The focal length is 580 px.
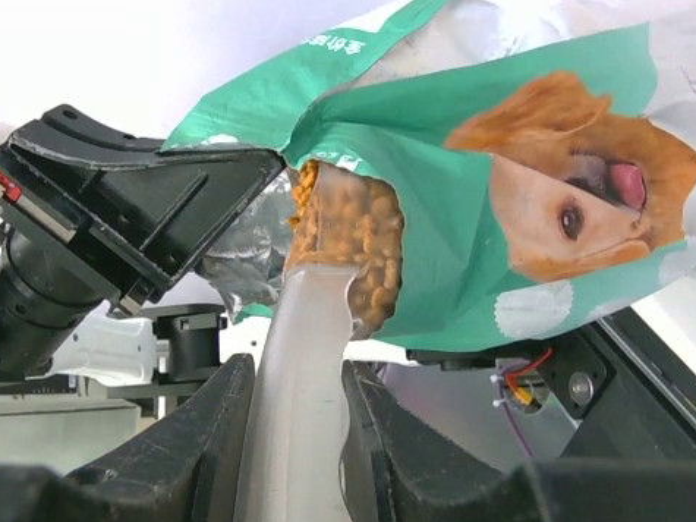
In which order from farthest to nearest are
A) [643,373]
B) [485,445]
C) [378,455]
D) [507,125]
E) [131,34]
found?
1. [485,445]
2. [131,34]
3. [643,373]
4. [507,125]
5. [378,455]

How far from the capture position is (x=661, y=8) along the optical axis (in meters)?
0.28

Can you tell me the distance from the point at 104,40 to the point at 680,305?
0.59 m

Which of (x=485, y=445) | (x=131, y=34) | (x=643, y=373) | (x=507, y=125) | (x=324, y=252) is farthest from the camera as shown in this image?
(x=485, y=445)

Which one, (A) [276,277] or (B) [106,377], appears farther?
(B) [106,377]

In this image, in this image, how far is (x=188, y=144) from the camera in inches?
10.12

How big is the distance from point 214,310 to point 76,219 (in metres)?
0.34

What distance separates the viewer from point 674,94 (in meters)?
0.27

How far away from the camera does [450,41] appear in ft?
0.83

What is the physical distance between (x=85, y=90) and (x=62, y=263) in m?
0.42

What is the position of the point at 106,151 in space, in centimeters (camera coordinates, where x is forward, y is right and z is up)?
(26.6, -11.3, 5.1)

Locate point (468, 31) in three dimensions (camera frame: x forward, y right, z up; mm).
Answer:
(258, 52, 99)

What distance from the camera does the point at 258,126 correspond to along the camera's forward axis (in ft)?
0.81

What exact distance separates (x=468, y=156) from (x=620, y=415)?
0.39 m

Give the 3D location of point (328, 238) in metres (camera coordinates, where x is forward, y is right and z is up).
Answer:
(0.176, -0.006, 0.007)

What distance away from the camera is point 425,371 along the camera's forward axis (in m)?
0.86

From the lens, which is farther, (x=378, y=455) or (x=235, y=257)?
(x=235, y=257)

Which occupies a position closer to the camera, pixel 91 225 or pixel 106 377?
pixel 91 225

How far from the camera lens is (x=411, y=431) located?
9.1cm

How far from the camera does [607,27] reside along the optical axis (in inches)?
10.28

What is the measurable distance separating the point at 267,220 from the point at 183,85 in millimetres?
438

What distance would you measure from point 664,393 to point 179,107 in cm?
55.9

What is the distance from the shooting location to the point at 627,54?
25.4 cm
